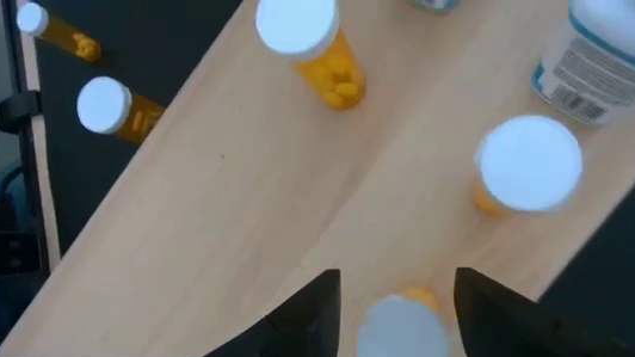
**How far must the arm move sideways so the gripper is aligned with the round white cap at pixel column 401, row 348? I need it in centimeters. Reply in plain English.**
0.1 centimeters right, roughly.

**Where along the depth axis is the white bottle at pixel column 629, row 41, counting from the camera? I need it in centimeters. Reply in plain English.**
Approximately 10.1 centimeters.

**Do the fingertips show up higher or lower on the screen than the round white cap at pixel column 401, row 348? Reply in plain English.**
In the image, the fingertips appear higher than the round white cap at pixel column 401, row 348.

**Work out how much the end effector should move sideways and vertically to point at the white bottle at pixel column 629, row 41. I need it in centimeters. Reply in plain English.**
Move the gripper 6.1 centimeters right and 6.4 centimeters up.

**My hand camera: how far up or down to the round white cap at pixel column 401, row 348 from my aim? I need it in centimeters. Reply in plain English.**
Shift 1.6 centimeters down to line up.

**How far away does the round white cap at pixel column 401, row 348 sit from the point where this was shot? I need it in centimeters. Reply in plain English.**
It's 10.7 centimeters away.

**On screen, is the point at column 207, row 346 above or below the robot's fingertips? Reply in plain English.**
In the picture, the point at column 207, row 346 is below the robot's fingertips.

